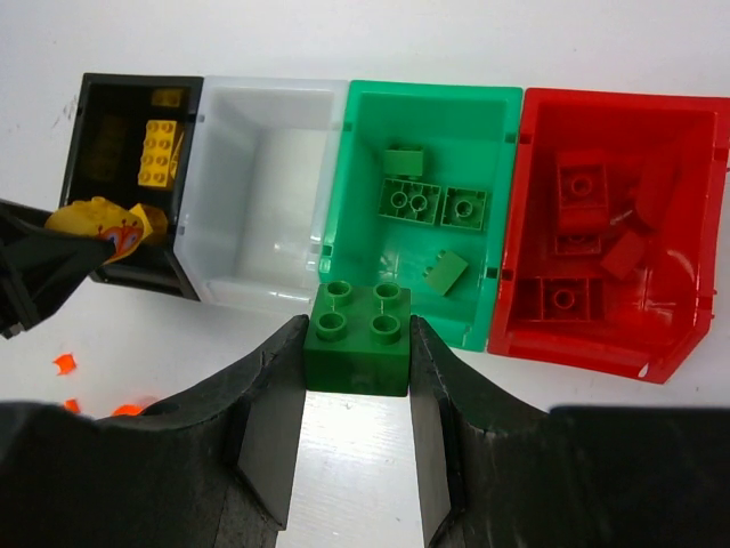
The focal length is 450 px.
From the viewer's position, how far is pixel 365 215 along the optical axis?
1.163ft

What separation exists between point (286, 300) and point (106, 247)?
139 mm

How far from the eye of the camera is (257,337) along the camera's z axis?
40.8cm

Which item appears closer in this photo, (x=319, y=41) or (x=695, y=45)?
(x=695, y=45)

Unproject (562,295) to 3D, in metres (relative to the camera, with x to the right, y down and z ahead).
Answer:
(0.132, 0.016, 0.312)

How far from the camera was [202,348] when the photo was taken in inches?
16.56

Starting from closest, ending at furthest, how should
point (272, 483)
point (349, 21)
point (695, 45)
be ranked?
point (272, 483), point (695, 45), point (349, 21)

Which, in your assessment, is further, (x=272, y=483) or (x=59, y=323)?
(x=59, y=323)

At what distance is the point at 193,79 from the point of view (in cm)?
35.3

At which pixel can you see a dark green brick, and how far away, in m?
[359, 319], 0.140 m

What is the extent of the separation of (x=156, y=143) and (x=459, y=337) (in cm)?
33.3

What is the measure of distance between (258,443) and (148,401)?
409 millimetres

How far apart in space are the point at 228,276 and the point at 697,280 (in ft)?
1.15

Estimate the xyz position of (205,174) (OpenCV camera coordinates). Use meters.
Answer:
(-0.133, -0.077, 0.354)

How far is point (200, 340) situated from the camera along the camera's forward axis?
16.62 inches

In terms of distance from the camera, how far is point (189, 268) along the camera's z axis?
357 mm

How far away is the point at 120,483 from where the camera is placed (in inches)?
1.81

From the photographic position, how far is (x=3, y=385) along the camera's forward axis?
0.47 metres
